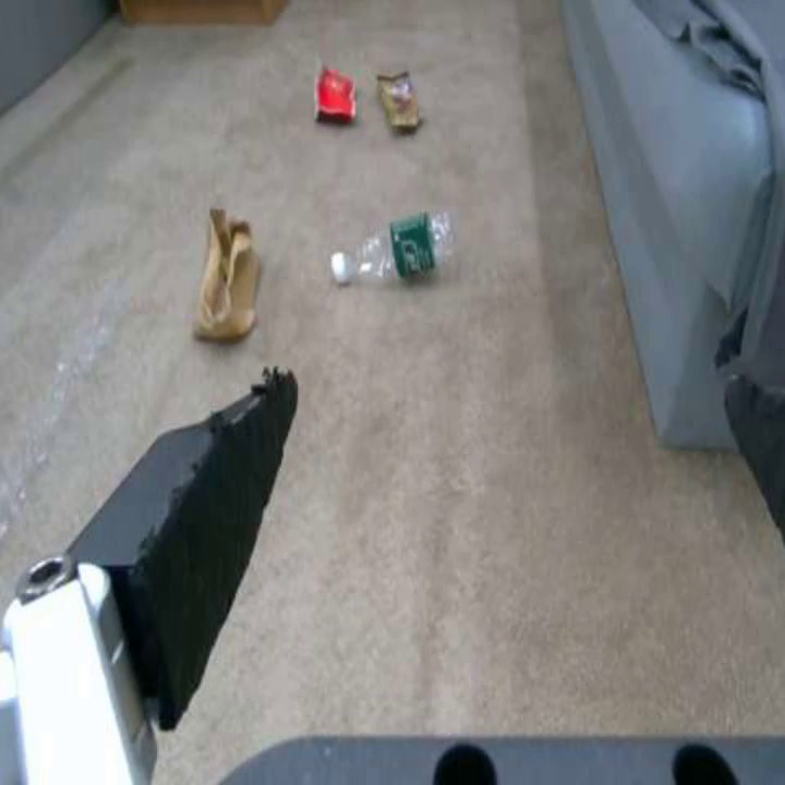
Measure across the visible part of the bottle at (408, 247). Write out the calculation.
Real span ≈ 17.8 cm
Edge pixels: (331, 270), (452, 234)
Span in pixels = √((452 - 331)² + (270 - 234)²) = 126 px
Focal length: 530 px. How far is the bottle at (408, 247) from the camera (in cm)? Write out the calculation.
Depth = focal length · real span / span in pixels = 530 · 17.8 / 126 = 74.9 cm
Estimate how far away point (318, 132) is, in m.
1.067
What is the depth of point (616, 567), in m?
0.515
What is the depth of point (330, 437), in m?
0.609
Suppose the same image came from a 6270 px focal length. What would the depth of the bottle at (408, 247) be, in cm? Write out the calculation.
Depth = focal length · real span / span in pixels = 6270 · 17.8 / 126 = 885.8 cm
